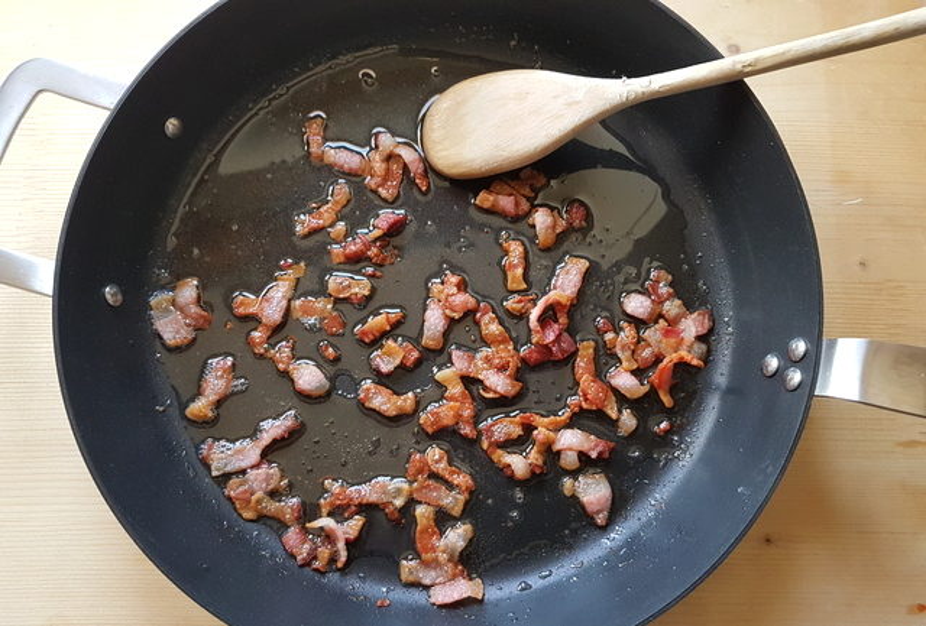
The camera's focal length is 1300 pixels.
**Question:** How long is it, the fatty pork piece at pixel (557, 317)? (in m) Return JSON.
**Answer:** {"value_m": 0.048}

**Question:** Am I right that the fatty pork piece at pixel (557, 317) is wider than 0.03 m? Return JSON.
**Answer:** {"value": false}

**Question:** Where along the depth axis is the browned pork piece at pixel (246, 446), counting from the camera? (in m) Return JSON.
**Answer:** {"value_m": 0.540}

